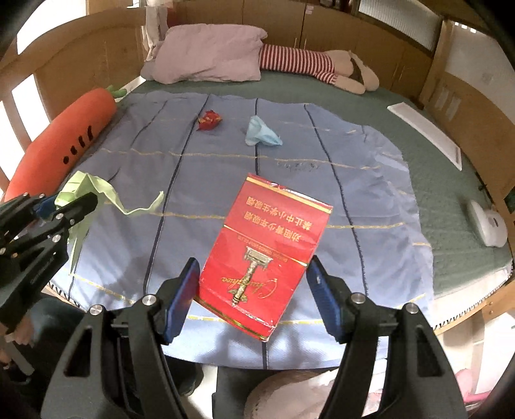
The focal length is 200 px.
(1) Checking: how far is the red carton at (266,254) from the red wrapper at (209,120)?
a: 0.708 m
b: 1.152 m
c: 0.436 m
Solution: c: 0.436 m
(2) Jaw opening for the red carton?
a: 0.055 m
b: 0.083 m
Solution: a: 0.055 m
